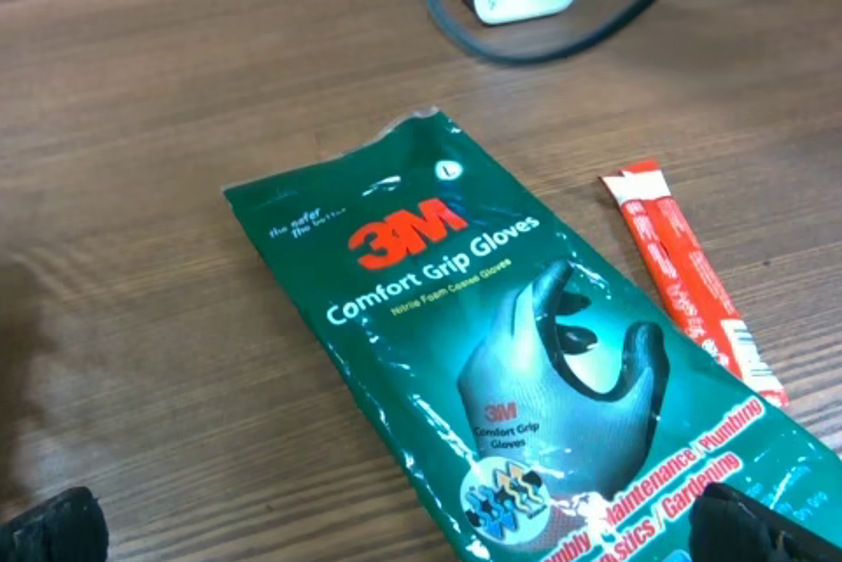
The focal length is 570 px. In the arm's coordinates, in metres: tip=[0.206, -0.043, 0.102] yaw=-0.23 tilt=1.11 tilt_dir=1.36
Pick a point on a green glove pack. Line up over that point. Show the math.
Green glove pack: pixel (564, 421)
Where the gripper would land: below the image
Error right in the image ≈ 0.059 m
Error up in the image ≈ 0.069 m
Image right, in the arm's axes = (cos(yaw), sin(yaw)) = (cos(-0.23), sin(-0.23)) = (0.974, -0.228)
Image up, in the arm's axes = (-sin(yaw), cos(yaw)) = (0.228, 0.974)
Move = error right × image right + error up × image up = 0.059 × (0.974, -0.228) + 0.069 × (0.228, 0.974) = (0.073, 0.054) m
New position = tip + move = (0.206, -0.043) + (0.073, 0.054) = (0.279, 0.011) m
Distance to move = √(0.073² + 0.054²) = 0.091 m
Lined up before moving (within 0.02 m)? 0.091 ≥ 0.02, so no
